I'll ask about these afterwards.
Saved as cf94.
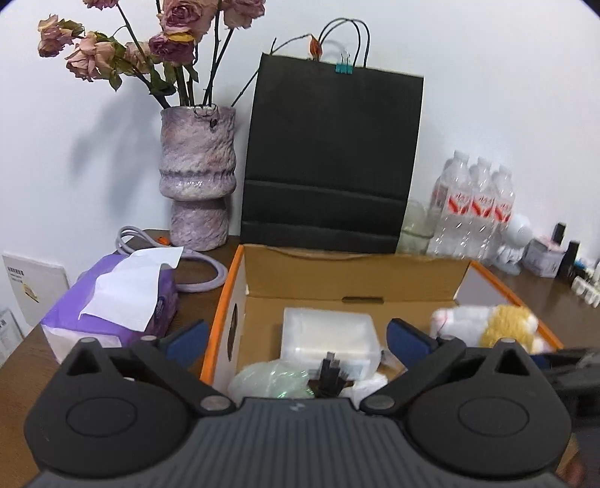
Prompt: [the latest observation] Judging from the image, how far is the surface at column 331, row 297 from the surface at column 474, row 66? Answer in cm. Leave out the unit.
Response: 55.7

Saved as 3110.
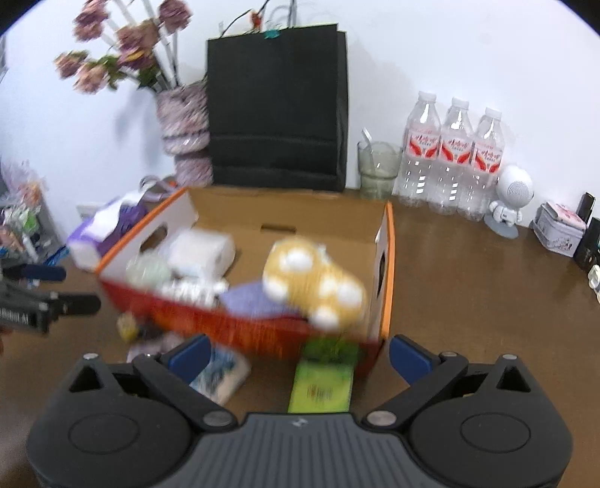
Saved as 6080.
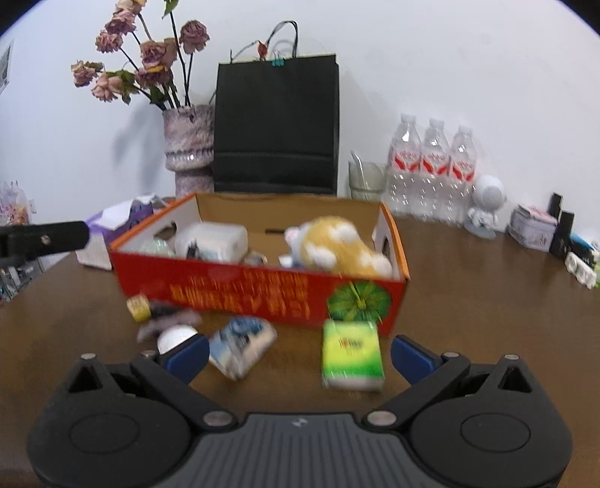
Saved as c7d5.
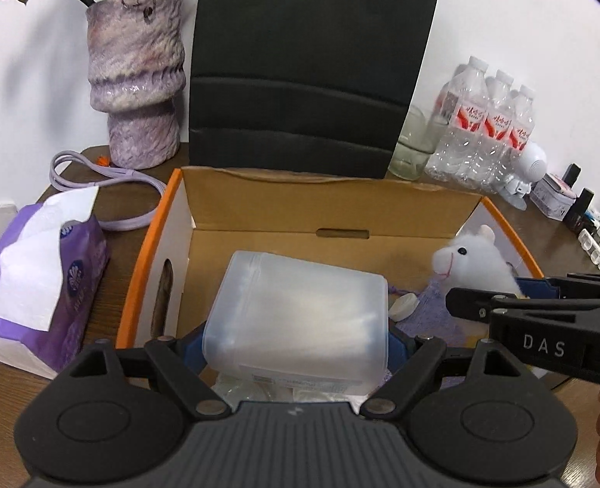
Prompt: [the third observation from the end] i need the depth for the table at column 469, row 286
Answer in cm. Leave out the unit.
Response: 34.4

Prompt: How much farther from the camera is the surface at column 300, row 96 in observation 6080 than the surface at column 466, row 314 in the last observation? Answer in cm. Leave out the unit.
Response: 29.8

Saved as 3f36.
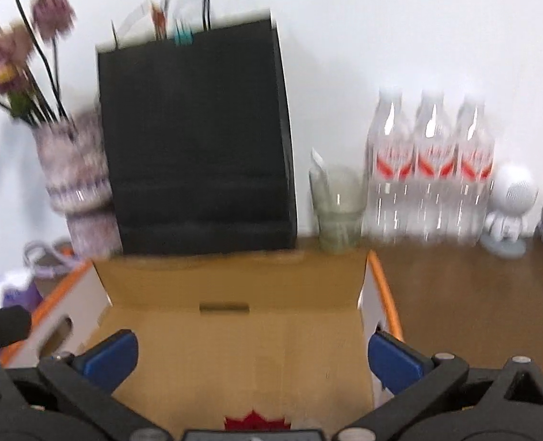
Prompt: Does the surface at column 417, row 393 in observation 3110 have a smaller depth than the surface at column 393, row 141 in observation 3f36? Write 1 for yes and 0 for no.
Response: 1

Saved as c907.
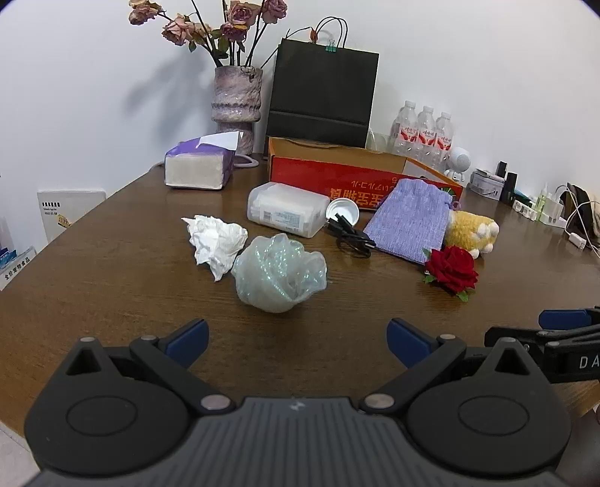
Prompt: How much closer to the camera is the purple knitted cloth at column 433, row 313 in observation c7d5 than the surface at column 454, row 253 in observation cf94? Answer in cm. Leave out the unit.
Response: 30.8

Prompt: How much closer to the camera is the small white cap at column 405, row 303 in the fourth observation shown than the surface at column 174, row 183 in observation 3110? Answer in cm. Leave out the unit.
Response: 38.1

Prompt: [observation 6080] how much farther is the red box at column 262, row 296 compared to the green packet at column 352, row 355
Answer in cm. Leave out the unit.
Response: 4.2

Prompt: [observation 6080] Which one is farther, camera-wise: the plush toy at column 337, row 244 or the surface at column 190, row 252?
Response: surface at column 190, row 252

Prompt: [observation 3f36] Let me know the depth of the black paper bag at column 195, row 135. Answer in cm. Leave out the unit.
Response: 43.7

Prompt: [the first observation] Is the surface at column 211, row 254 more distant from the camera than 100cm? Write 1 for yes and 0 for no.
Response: 0

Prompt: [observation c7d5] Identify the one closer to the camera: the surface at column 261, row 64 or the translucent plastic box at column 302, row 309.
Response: translucent plastic box at column 302, row 309

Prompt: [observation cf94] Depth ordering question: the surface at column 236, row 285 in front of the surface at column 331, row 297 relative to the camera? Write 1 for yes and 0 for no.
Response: 1

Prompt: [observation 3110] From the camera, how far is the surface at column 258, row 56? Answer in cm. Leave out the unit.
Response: 36.7

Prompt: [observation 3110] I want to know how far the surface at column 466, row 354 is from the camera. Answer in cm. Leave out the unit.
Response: 26.4

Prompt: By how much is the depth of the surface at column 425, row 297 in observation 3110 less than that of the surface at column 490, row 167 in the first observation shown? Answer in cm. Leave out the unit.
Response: 13.0

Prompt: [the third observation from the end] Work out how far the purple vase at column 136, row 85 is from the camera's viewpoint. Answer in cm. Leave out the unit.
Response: 25.8

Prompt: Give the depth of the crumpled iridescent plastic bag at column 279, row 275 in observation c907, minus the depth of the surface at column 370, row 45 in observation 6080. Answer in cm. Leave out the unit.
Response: -25.9

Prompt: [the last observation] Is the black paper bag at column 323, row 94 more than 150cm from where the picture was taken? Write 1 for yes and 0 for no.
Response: 0

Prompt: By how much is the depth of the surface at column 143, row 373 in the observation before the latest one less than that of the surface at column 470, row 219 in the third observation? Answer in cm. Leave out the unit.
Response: 23.1

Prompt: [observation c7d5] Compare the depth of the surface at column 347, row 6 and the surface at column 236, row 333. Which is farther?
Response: surface at column 347, row 6

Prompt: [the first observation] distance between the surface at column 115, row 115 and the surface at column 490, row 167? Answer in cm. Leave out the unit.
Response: 80.6

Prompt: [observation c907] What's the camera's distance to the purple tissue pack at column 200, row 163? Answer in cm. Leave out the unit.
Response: 41.3

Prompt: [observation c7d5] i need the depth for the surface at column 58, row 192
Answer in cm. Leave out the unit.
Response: 29.7

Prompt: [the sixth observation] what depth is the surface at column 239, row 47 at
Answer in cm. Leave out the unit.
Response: 52.7

